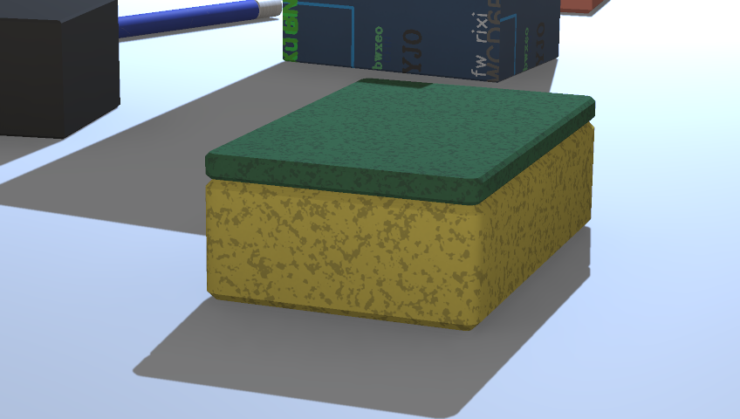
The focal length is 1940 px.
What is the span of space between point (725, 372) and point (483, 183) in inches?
2.59

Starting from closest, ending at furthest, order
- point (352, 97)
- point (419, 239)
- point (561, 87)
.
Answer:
point (419, 239) < point (352, 97) < point (561, 87)

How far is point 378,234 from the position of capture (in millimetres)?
430

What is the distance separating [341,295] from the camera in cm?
43.7

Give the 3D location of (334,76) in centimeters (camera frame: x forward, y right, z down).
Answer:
(72.3, -1.3, -5.0)

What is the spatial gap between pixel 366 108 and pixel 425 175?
0.237 feet

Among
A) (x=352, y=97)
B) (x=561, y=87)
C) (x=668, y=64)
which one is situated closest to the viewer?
(x=352, y=97)

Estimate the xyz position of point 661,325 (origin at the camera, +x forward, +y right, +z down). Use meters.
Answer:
(0.436, 0.066, 0.026)

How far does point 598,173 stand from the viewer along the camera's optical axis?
0.58 m

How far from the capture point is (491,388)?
39.4 cm

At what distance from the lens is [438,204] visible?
0.42 metres

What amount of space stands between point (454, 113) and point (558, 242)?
0.04 m

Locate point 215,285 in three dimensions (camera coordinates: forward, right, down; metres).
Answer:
(0.448, -0.036, 0.017)

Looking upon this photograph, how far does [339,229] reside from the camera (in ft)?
1.42

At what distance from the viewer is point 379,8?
2.389ft

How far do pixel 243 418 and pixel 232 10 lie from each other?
0.47 meters

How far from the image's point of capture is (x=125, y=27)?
0.79m

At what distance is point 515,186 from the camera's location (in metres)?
0.45

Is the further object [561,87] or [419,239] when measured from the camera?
[561,87]

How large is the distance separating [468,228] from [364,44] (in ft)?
1.05

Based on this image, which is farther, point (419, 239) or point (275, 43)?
point (275, 43)

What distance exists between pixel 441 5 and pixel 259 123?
109 millimetres

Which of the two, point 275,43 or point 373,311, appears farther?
point 275,43
